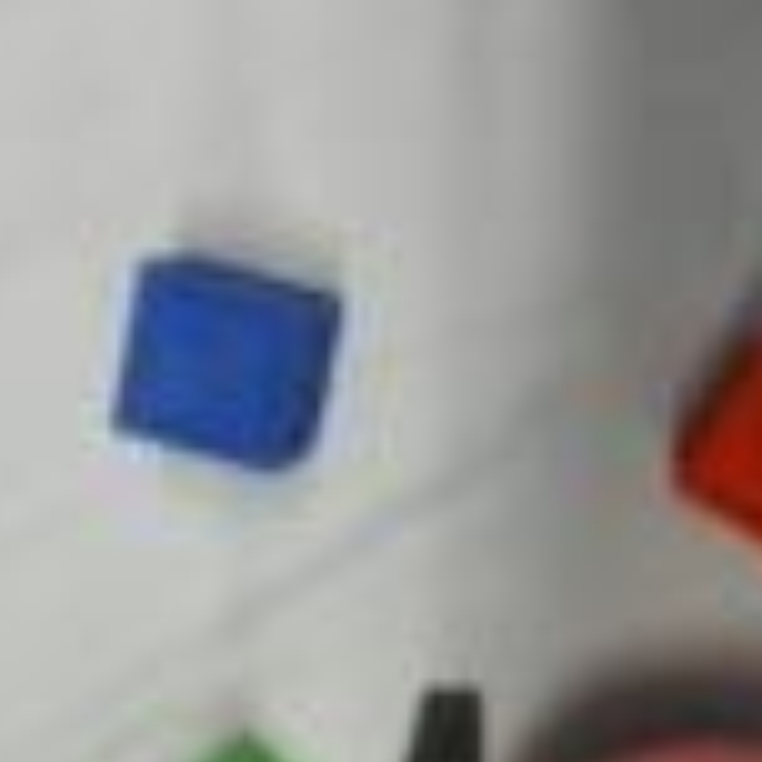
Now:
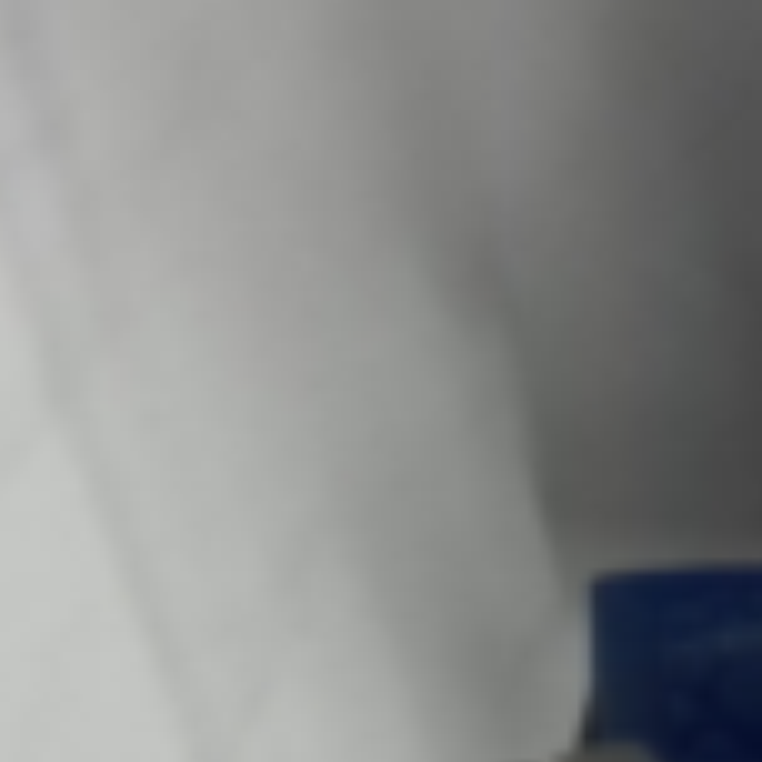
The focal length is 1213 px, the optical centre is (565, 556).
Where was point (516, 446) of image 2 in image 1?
[122, 239]
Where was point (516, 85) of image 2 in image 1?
[162, 47]
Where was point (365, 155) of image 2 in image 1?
[75, 59]
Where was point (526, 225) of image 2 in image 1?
[152, 121]
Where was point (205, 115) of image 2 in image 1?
out of view
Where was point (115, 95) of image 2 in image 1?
out of view
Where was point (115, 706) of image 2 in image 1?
out of view
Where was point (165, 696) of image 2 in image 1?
out of view
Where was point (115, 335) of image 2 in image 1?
out of view
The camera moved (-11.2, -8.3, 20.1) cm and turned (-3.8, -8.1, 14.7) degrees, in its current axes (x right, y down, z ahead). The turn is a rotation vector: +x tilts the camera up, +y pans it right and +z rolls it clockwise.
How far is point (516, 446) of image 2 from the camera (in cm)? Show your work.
Match in image 1: (122, 239)
Lens distortion: small
Without the rotation = (122, 239) rotated by (3.8, 8.1, -14.7) degrees = (228, 267)
Disparity in x = 228 - 516 = -288 px
Pixels from centre = 228 - 565 = -337 px
Depth = (focal length × move right - pixels from centre × move ahead) / disparity = (1213 × (-11.2) - (-337) × 20.1) / (-288) = (-13585.6 - (-6773.7)) / (-288) = -6811.9 / (-288) = 23.7 cm
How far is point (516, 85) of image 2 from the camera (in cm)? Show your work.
Match in image 1: (162, 47)
Lens distortion: small
Without the rotation = (162, 47) rotated by (3.8, 8.1, -14.7) degrees = (213, 72)
Disparity in x = 213 - 516 = -303 px
Pixels from centre = 213 - 565 = -352 px
Depth = (focal length × move right - pixels from centre × move ahead) / disparity = (1213 × (-11.2) - (-352) × 20.1) / (-303) = (-13585.6 - (-7075.2)) / (-303) = -6510.4 / (-303) = 21.5 cm
